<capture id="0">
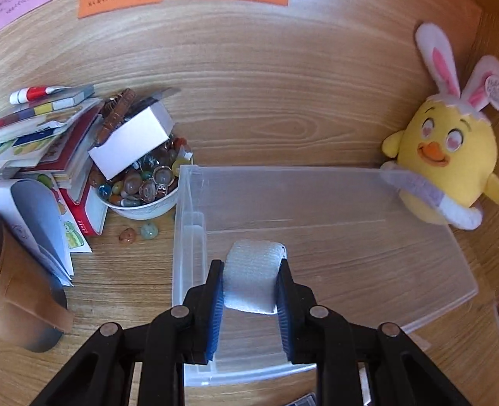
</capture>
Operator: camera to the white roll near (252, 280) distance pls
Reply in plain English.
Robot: The distance from the camera to the white roll near (252, 280) is 10.6 cm.
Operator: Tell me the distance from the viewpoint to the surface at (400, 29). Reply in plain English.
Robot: The range from the camera to the surface at (400, 29) is 19.0 cm.
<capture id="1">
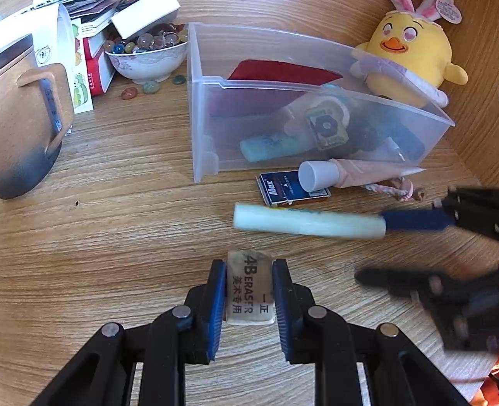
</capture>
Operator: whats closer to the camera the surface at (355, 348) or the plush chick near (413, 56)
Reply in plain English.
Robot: Of the plush chick near (413, 56) and the surface at (355, 348), the one nearer the lens is the surface at (355, 348).
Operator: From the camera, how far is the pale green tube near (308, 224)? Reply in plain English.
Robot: The distance between the camera and the pale green tube near (308, 224) comes out to 14.4 cm.
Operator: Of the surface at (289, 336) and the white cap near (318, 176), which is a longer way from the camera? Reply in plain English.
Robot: In this photo, of the surface at (289, 336) and the white cap near (318, 176), the more distant one is the white cap near (318, 176).
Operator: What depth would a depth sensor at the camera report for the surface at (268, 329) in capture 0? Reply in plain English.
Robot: From the lens, the surface at (268, 329) in capture 0 is about 18.1 cm away.
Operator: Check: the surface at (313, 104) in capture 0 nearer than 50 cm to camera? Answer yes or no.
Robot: Yes
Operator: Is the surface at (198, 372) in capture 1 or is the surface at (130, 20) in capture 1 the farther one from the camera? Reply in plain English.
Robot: As for the surface at (198, 372) in capture 1 and the surface at (130, 20) in capture 1, the farther away is the surface at (130, 20) in capture 1.
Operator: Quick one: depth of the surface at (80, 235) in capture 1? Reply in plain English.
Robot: From the lens, the surface at (80, 235) in capture 1 is about 12.6 cm away.
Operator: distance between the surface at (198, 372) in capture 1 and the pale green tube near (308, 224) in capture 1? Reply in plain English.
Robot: The Euclidean distance from the surface at (198, 372) in capture 1 to the pale green tube near (308, 224) in capture 1 measures 10.6 cm.
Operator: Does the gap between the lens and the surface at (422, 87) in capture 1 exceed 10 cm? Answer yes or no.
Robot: Yes
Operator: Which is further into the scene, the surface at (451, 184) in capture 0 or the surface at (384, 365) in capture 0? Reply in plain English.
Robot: Comparing how far the surface at (451, 184) in capture 0 and the surface at (384, 365) in capture 0 are from the camera, the farther is the surface at (451, 184) in capture 0.
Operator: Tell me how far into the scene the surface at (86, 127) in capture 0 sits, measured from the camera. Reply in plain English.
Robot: The surface at (86, 127) in capture 0 sits 17.0 cm from the camera.
